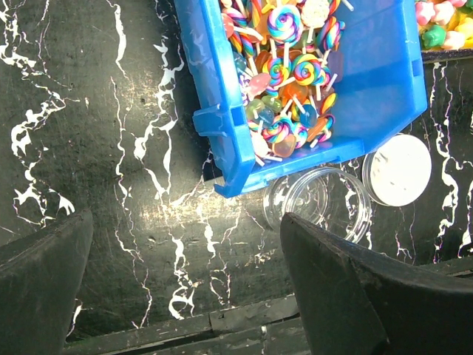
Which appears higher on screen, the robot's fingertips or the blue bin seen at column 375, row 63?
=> the blue bin seen at column 375, row 63
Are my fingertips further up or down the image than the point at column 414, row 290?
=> up
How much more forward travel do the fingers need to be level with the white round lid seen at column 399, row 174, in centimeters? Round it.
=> 15 cm
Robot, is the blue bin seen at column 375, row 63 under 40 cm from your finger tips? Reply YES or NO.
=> YES
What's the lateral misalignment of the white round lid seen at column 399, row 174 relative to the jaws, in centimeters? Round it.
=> 24 cm right
